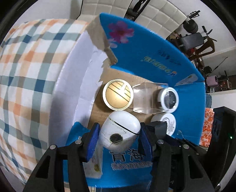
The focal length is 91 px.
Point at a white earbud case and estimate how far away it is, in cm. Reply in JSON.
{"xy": [120, 132], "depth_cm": 10.1}
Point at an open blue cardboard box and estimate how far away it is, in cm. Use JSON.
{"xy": [147, 49], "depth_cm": 15.5}
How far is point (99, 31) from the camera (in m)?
0.116
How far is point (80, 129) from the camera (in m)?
0.159
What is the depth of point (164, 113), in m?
0.211
